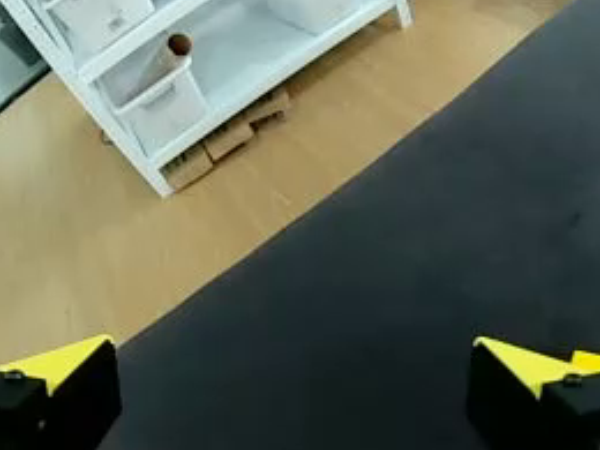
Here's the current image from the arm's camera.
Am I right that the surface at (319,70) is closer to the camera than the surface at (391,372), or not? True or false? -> false
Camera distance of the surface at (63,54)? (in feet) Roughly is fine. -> 4
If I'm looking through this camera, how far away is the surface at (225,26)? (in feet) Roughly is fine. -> 6
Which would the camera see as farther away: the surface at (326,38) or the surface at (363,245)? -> surface at (326,38)
